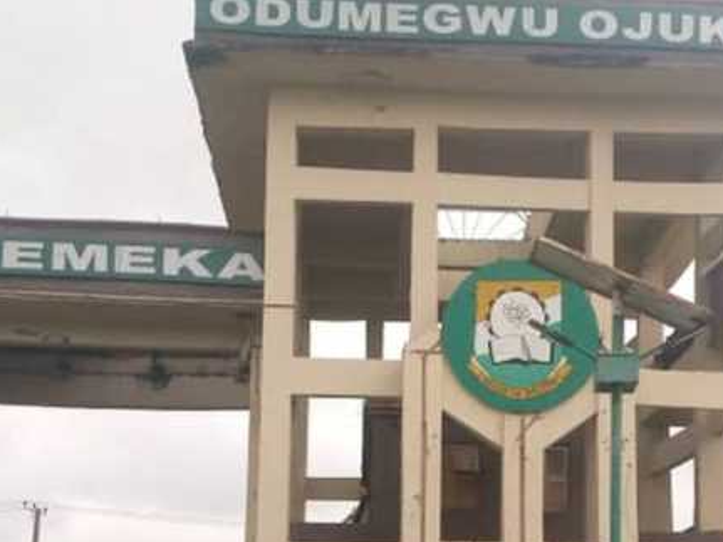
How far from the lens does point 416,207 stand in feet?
74.1

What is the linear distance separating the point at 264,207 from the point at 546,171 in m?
4.61

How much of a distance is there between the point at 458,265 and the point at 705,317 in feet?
38.7

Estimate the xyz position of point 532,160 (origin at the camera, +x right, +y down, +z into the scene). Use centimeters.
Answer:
(275, -178, 2549)

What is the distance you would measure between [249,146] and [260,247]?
1936mm

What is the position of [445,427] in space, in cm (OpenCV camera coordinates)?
(126, 235, 2384)

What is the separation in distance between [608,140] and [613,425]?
9.73m

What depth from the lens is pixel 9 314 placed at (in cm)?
2488

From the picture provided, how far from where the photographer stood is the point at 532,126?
22964mm

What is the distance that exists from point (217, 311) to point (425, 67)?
16.5 feet

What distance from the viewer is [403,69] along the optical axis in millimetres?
22350

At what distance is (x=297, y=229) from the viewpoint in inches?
939

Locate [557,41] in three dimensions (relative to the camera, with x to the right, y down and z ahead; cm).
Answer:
(271, -317, 2189)

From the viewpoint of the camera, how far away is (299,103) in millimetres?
23031

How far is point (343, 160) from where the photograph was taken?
2554 cm

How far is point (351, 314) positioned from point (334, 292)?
557 mm

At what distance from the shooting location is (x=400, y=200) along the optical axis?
22653 millimetres

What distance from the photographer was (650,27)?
21970 millimetres
